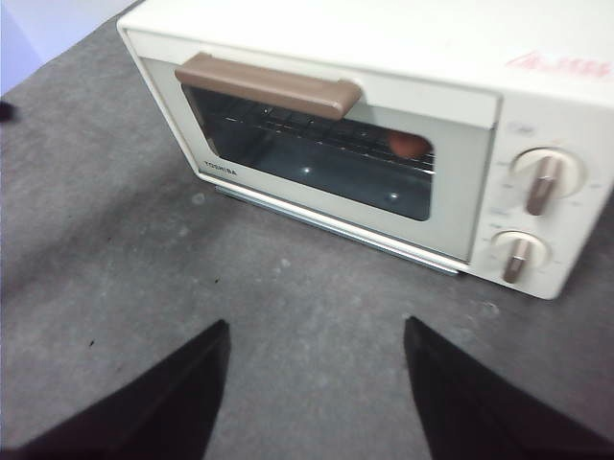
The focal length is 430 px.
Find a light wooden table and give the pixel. I can't answer that: there isn't a light wooden table in the photo.
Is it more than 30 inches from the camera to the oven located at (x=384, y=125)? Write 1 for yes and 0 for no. 0
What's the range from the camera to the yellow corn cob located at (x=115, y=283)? I can't spot any yellow corn cob.
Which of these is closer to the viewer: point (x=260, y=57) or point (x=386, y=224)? Going with point (x=260, y=57).
